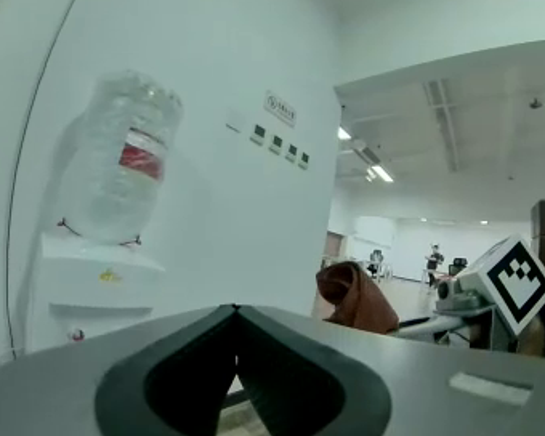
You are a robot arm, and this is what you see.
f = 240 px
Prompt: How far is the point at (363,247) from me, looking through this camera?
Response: 549.9 cm

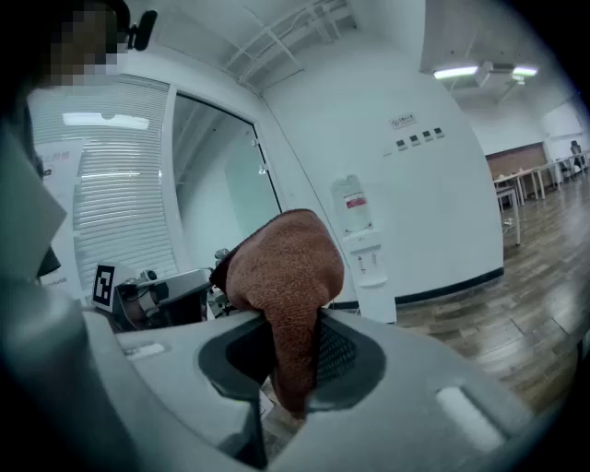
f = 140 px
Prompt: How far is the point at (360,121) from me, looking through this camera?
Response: 97.3 cm

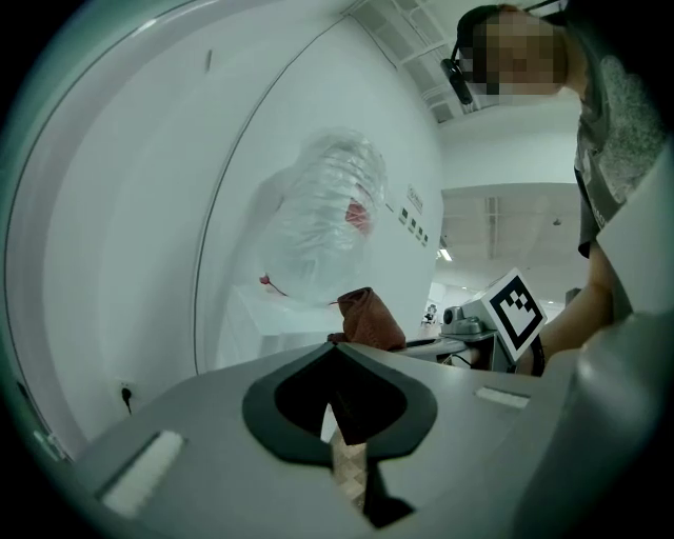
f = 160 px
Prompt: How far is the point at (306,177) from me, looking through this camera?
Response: 30.7 cm

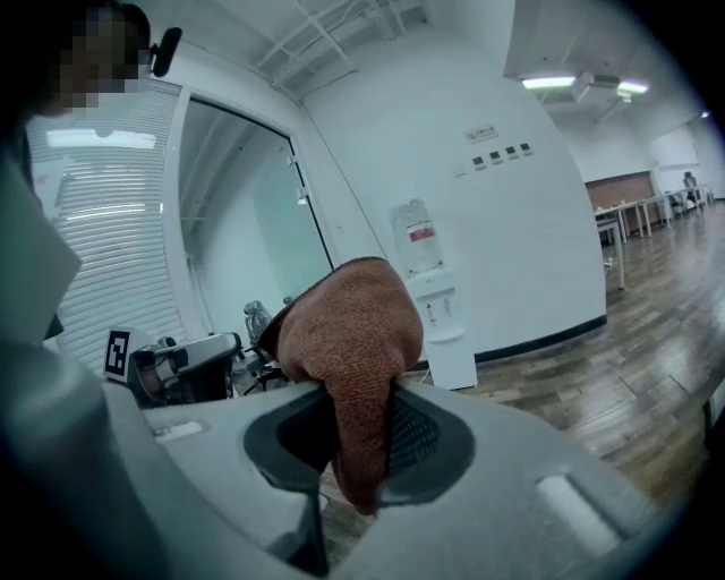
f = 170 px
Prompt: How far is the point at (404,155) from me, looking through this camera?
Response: 102.5 cm

